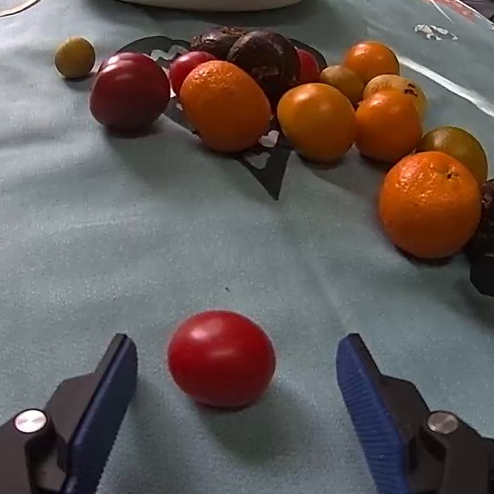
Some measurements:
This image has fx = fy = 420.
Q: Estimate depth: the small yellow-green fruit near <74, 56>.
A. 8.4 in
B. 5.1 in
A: A.
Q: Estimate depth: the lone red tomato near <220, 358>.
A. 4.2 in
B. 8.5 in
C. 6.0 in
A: A.
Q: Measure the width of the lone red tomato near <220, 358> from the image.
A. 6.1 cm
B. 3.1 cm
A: B.
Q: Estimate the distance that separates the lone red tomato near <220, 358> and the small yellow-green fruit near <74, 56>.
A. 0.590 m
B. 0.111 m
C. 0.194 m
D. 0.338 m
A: C.
